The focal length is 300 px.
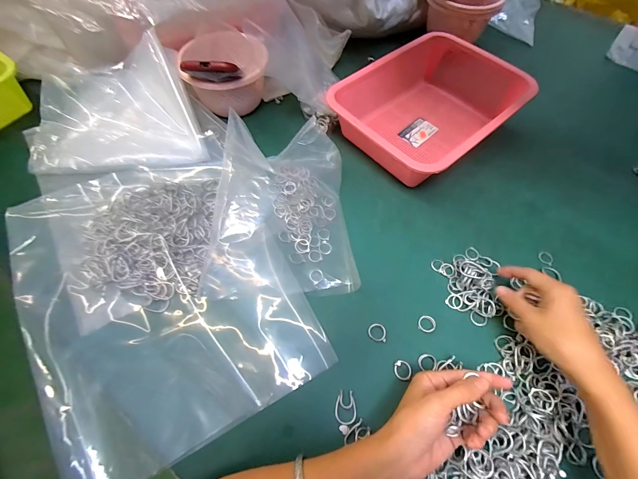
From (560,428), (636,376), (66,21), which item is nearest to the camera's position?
(560,428)

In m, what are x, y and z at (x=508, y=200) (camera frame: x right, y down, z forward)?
(0.297, -0.061, 0.472)

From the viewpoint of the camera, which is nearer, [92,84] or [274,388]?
[274,388]

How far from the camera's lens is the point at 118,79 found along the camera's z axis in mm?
491

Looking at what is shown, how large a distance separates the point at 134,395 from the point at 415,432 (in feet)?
0.981

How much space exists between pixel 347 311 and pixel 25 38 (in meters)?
0.677

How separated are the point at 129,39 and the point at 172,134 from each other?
170 mm

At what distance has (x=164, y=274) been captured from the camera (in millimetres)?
384

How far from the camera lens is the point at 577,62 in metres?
0.649

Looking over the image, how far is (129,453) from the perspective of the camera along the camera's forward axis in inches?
12.34

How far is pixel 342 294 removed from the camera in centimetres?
38.9

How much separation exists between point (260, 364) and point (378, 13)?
2.220 feet

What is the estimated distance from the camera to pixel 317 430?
321 millimetres

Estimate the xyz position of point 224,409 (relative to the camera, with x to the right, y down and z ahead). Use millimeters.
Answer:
(-102, 183, 326)

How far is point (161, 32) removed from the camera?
1.563 feet

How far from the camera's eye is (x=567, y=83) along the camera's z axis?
607 millimetres

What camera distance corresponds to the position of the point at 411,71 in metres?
0.574

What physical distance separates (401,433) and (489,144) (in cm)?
47.6

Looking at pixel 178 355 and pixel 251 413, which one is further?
pixel 178 355

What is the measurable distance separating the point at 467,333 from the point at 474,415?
0.109 meters

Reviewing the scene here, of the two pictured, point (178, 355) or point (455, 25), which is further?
point (455, 25)

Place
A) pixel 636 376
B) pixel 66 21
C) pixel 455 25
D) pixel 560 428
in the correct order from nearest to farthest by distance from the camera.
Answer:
pixel 560 428, pixel 636 376, pixel 66 21, pixel 455 25

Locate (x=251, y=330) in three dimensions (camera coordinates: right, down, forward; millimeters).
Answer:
(-81, 109, 363)
